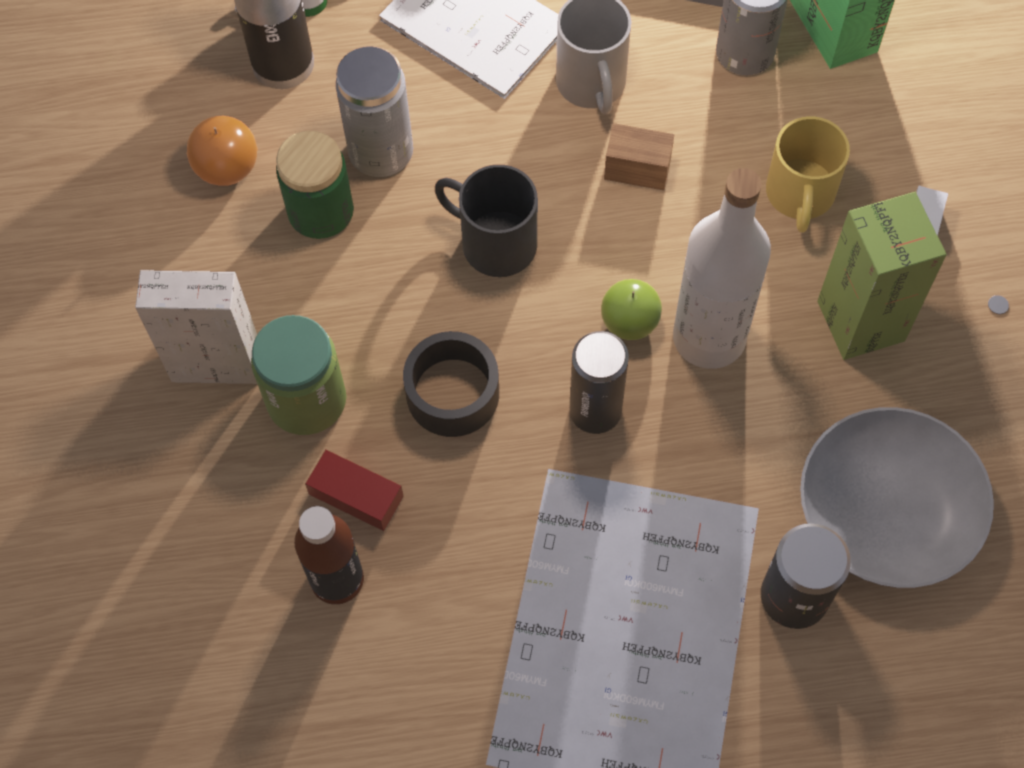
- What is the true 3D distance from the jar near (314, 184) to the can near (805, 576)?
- About 0.6 metres.
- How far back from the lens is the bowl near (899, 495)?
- About 1.6 metres.
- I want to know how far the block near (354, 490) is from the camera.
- About 1.6 metres.
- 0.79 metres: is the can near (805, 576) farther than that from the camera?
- Yes.
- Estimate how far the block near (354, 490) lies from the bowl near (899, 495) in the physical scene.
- About 0.5 metres.
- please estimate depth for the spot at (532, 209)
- About 1.6 metres.
